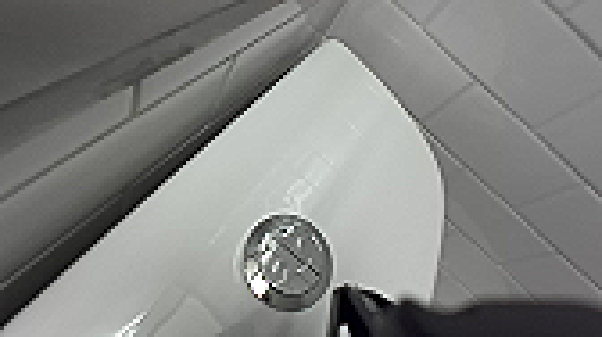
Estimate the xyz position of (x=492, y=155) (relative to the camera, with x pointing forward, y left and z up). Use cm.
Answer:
(35.6, -21.9, 2.3)

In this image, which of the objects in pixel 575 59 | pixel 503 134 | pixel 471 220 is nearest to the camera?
pixel 575 59

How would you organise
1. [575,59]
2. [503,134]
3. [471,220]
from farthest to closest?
[471,220], [503,134], [575,59]

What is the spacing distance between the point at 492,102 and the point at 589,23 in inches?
3.61

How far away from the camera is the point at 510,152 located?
0.34m

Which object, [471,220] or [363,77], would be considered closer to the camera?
[363,77]

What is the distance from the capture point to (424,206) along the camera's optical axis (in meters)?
0.29

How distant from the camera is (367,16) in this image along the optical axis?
1.142 feet

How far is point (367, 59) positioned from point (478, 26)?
0.12 metres

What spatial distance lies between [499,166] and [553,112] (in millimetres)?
78

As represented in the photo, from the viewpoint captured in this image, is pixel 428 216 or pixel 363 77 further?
pixel 363 77

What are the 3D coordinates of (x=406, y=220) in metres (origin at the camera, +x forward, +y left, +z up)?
(0.279, -0.096, -0.038)

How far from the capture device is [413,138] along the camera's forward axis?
12.89 inches

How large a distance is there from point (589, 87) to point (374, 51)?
19.8cm

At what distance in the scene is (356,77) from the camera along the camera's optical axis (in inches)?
13.46

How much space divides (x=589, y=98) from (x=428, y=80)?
0.451 feet

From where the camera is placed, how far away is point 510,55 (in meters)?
0.29

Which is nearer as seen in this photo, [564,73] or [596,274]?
[564,73]

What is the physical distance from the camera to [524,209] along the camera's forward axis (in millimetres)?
373

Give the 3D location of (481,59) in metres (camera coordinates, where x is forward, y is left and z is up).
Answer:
(0.306, -0.179, 0.113)

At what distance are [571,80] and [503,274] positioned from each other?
0.28 m

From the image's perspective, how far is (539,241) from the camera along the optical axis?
0.39 meters

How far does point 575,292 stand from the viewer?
403mm
